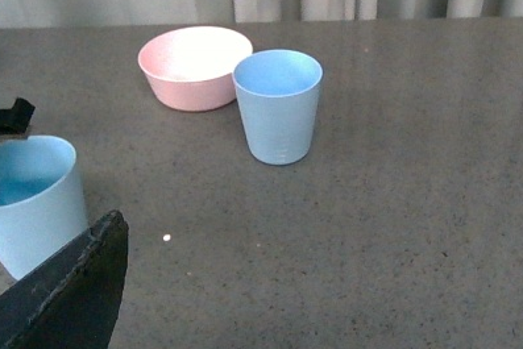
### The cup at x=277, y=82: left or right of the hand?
Left

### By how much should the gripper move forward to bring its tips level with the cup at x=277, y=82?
35.9cm

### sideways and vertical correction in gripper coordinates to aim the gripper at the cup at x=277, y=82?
3.0cm to the left, then 15.7cm down

